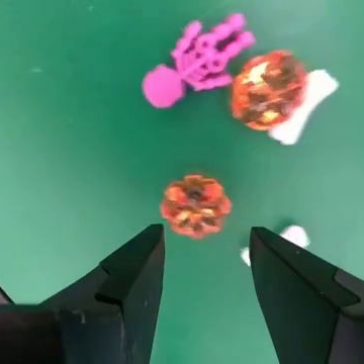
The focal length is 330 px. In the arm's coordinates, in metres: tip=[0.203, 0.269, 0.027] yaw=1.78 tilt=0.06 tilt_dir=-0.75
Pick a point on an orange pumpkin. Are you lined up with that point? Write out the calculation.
Orange pumpkin: pixel (195, 205)
Spot straight below the gripper: (211, 236)
Offset right in the image ≈ -0.006 m
Offset up in the image ≈ 0.012 m
Image right, in the arm's axes = (cos(yaw), sin(yaw)) = (cos(1.78), sin(1.78)) = (-0.208, 0.978)
Image up, in the arm's axes = (-sin(yaw), cos(yaw)) = (-0.978, -0.208)
Move = offset right × image right + offset up × image up = -0.006 × (-0.208, 0.978) + 0.012 × (-0.978, -0.208) = (-0.010, -0.008) m
Target = tip + move = (0.203, 0.269) + (-0.010, -0.008) = (0.193, 0.261) m
Length of the move = √((-0.010)² + (-0.008)²) = 0.013 m
Lined up (within 0.02 m)? 0.013 < 0.02, so yes
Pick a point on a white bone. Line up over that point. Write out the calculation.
White bone: pixel (308, 99)
Spot straight below the gripper: (211, 236)
Offset right in the image ≈ 0.027 m
Offset up in the image ≈ 0.045 m
Image right, in the arm's axes = (cos(yaw), sin(yaw)) = (cos(1.78), sin(1.78)) = (-0.208, 0.978)
Image up, in the arm's axes = (-sin(yaw), cos(yaw)) = (-0.978, -0.208)
Move = offset right × image right + offset up × image up = 0.027 × (-0.208, 0.978) + 0.045 × (-0.978, -0.208) = (-0.050, 0.017) m
Target = tip + move = (0.203, 0.269) + (-0.050, 0.017) = (0.153, 0.286) m
Length of the move = √((-0.050)² + 0.017²) = 0.053 m
Lined up before moving (within 0.02 m)? 0.053 ≥ 0.02, so no
